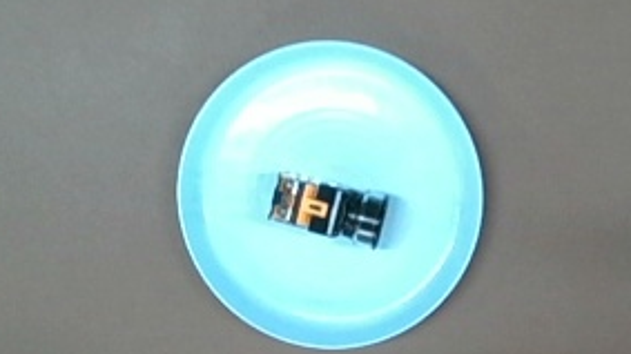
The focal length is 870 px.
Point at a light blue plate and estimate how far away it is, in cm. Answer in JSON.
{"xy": [342, 114], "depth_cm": 52.4}
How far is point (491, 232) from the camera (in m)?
0.542
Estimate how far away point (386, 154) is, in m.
0.527
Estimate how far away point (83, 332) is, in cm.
56.1
